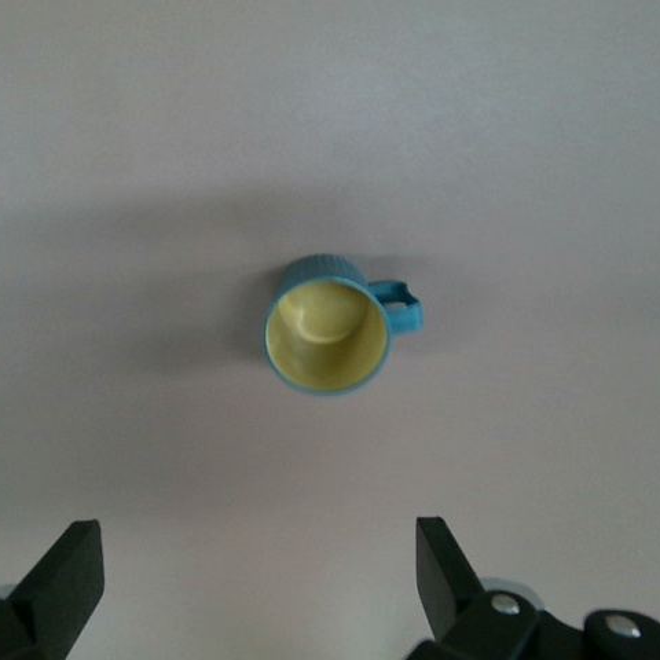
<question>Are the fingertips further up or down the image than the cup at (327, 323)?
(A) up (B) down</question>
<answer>B</answer>
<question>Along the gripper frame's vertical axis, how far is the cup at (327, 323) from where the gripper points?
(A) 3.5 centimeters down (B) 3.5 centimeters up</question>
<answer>B</answer>
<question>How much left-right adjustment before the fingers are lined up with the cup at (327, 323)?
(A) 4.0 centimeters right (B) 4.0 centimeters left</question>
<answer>A</answer>
